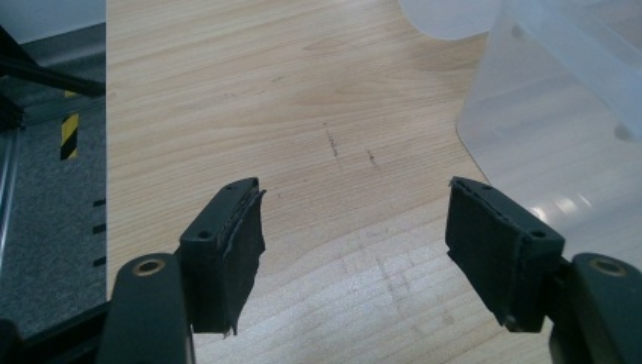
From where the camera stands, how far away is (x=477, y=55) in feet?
0.832

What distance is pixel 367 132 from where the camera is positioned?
0.223 meters

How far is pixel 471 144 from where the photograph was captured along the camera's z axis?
0.673 feet

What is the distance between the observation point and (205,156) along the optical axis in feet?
0.728

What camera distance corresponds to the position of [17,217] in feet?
2.998

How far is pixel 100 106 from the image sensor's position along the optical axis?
1.096 metres

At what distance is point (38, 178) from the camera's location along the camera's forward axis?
3.189 feet

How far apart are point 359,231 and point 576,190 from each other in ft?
0.339

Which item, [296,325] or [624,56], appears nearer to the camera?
[624,56]

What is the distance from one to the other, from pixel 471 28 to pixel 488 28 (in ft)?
0.042

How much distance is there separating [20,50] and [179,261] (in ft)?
4.336

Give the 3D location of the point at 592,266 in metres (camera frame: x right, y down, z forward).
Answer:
(0.053, 0.017, 0.064)

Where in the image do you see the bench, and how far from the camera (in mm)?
[303,114], 235 mm

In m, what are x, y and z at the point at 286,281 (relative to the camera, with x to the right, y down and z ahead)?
(-0.019, 0.054, 0.177)

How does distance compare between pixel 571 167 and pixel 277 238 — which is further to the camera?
pixel 277 238

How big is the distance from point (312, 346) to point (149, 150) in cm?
16.8

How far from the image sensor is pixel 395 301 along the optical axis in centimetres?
16.8

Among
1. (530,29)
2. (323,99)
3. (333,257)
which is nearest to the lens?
(530,29)
